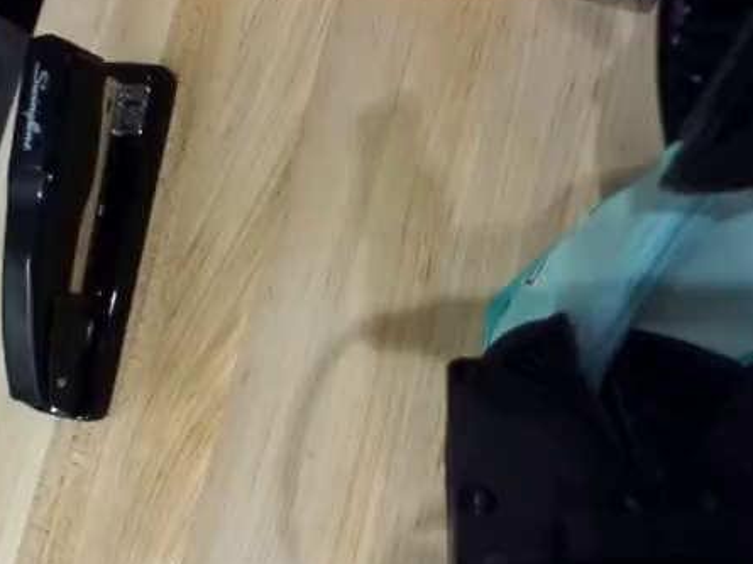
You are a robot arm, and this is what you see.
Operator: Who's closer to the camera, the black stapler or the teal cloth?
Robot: teal cloth
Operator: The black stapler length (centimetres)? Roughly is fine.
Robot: 17
